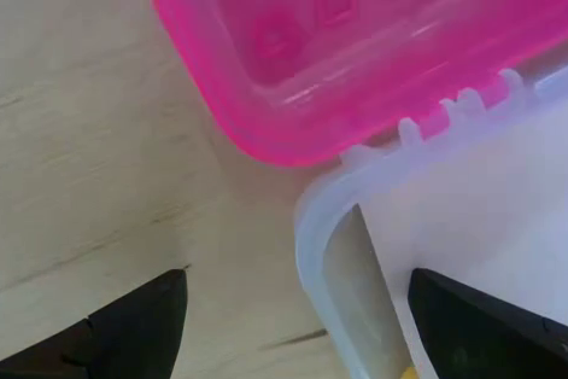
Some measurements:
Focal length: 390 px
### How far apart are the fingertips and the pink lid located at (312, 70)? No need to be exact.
About 2 inches.

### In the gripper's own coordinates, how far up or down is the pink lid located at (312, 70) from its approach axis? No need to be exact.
Up: 2 inches.

